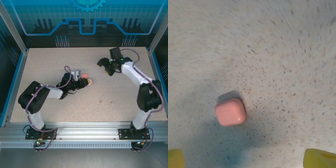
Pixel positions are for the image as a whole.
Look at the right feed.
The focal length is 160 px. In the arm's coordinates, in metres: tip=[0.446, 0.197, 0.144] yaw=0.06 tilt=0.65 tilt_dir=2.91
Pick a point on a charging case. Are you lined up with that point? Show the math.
Charging case: at (230, 112)
Spot straight below the gripper: (306, 99)
Error right in the picture ≈ -0.110 m
Error up in the picture ≈ -0.034 m
Picture right, in the arm's axes = (cos(yaw), sin(yaw)) = (cos(0.06), sin(0.06)) = (0.998, 0.060)
Picture up, in the arm's axes = (-sin(yaw), cos(yaw)) = (-0.060, 0.998)
Move = error right * picture right + error up * picture up = -0.110 * (0.998, 0.060) + (-0.034) * (-0.060, 0.998) = (-0.108, -0.041) m
Target = tip + move = (0.446, 0.197) + (-0.108, -0.041) = (0.338, 0.156) m
Distance to move = sqrt((-0.108)^2 + (-0.041)^2) = 0.116 m
Lined up (within 0.02 m)? 0.116 >= 0.02, so no
